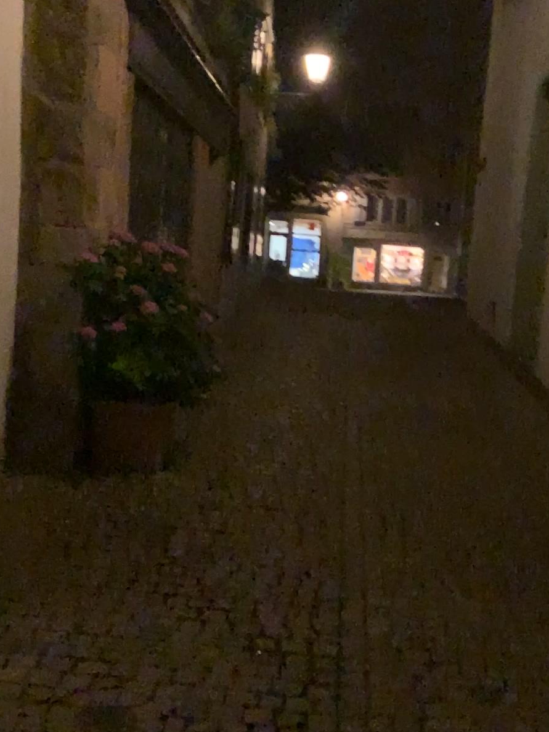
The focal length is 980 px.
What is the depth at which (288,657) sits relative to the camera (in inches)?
139

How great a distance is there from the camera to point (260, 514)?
501 cm

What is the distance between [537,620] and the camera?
3.86 m

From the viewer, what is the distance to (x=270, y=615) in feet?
12.7

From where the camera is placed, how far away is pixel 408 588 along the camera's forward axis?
4.20 metres

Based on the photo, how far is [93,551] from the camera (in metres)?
4.33

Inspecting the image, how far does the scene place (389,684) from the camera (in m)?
3.35

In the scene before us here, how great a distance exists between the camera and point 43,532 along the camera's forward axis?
4477mm

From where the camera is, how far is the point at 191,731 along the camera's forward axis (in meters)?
2.99
